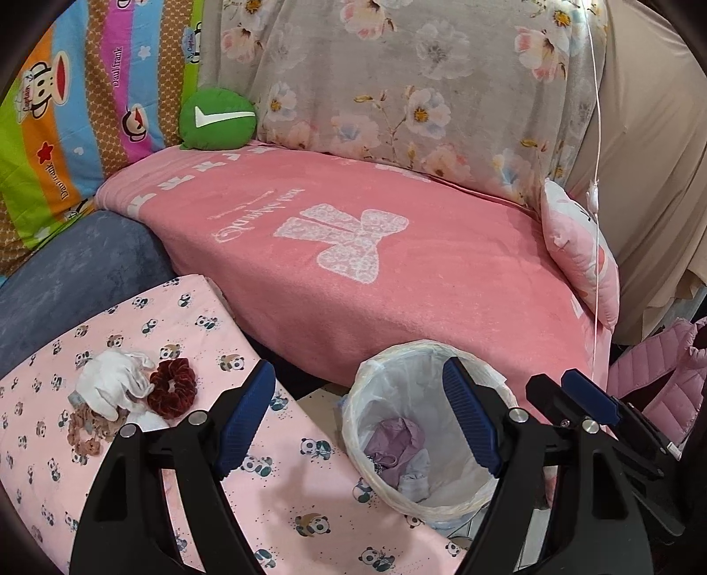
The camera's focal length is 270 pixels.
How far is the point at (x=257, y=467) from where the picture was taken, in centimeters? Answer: Roughly 23.1 cm.
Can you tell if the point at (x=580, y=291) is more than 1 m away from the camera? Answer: No.
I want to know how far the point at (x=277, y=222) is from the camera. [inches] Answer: It's roughly 20.3 in from the lens.
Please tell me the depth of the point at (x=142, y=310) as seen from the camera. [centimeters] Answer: About 34.7 cm.
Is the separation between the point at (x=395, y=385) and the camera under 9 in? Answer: No.
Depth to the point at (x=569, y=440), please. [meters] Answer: Around 0.063 m.
